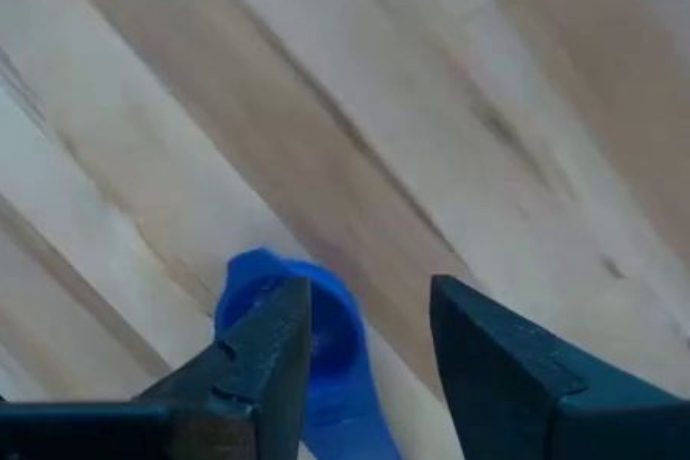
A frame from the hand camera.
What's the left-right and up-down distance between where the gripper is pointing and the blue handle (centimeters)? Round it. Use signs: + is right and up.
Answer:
0, -10
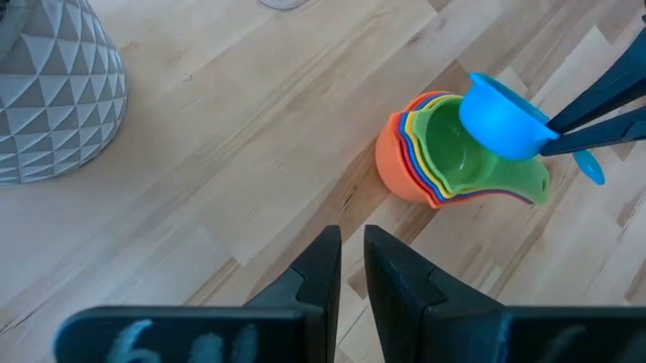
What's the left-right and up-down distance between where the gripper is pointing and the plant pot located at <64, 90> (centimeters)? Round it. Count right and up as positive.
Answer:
-13, 5
